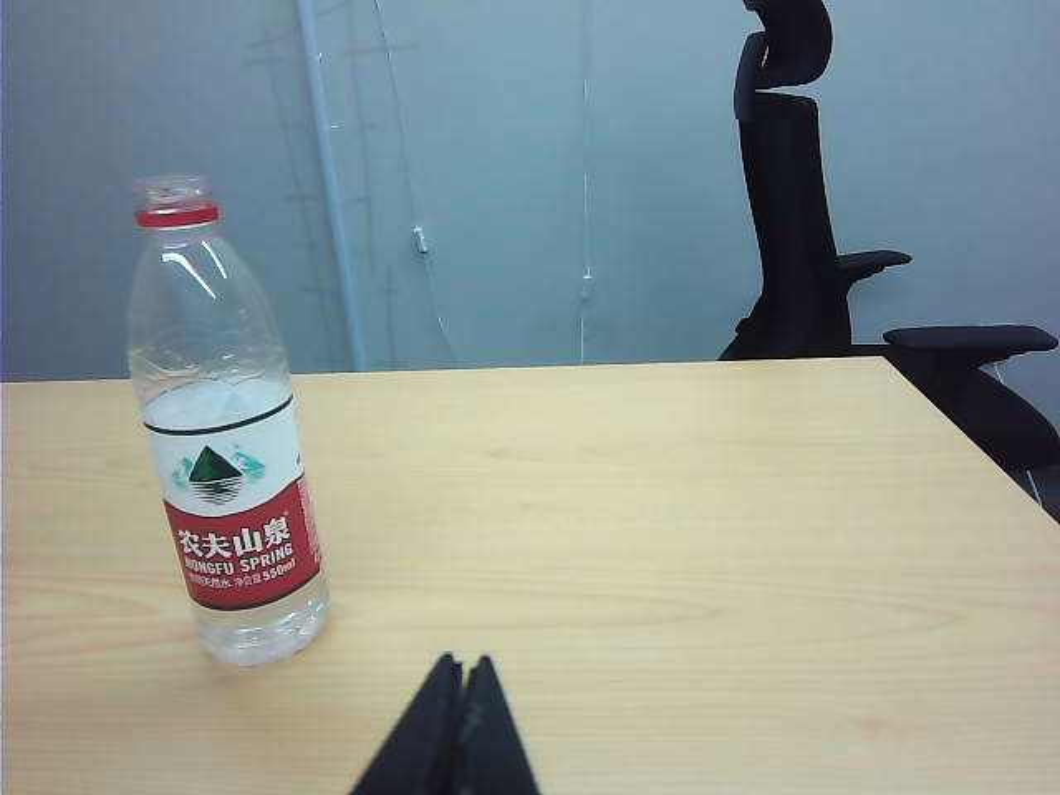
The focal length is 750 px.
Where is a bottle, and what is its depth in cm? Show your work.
Location: (207, 360)
Opposite edges: (160, 177), (282, 657)
Apparent size = √((282 - 160)² + (657 - 177)²) = 495 px
Actual size ≈ 22.4 cm
Depth = focal length × actual size / apparent size = 750 × 22.4 / 495 = 33.9 cm
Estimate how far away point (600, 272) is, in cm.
187.3
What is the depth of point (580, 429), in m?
0.598
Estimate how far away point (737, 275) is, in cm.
185.3
